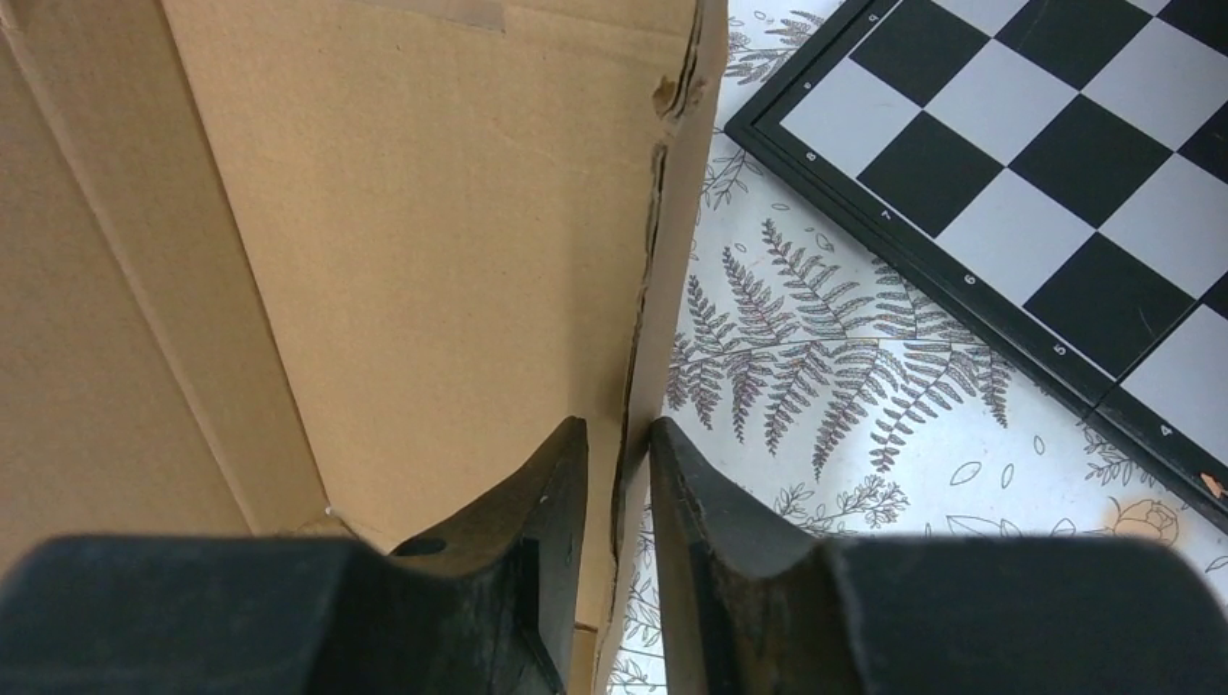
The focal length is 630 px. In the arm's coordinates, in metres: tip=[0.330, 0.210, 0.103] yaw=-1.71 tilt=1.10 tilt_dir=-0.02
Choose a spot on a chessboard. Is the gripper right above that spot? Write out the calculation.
Chessboard: pixel (995, 131)
Going straight down, the gripper lands at: (670, 450)
Offset right in the image ~ 0.118 m
Offset up in the image ~ 0.108 m
Image right, in the arm's axes = (cos(yaw), sin(yaw)) = (cos(-1.71), sin(-1.71)) = (-0.139, -0.990)
Image up, in the arm's axes = (-sin(yaw), cos(yaw)) = (0.990, -0.139)
Move = offset right * image right + offset up * image up = 0.118 * (-0.139, -0.990) + 0.108 * (0.990, -0.139) = (0.091, -0.132) m
New position = tip + move = (0.330, 0.210) + (0.091, -0.132) = (0.421, 0.078) m
Distance to move = sqrt(0.091**2 + (-0.132)**2) = 0.160 m
Lined up (within 0.02 m)? 0.160 >= 0.02, so no
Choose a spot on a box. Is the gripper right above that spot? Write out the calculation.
Box: pixel (351, 199)
Going straight down, the gripper lands at: (670, 450)
Offset right in the image ~ -0.060 m
Offset up in the image ~ 0.056 m
Image right, in the arm's axes = (cos(yaw), sin(yaw)) = (cos(-1.71), sin(-1.71)) = (-0.139, -0.990)
Image up, in the arm's axes = (-sin(yaw), cos(yaw)) = (0.990, -0.139)
Move = offset right * image right + offset up * image up = -0.060 * (-0.139, -0.990) + 0.056 * (0.990, -0.139) = (0.064, 0.052) m
New position = tip + move = (0.330, 0.210) + (0.064, 0.052) = (0.394, 0.262) m
Distance to move = sqrt(0.064**2 + 0.052**2) = 0.082 m
Lined up (within 0.02 m)? 0.082 >= 0.02, so no
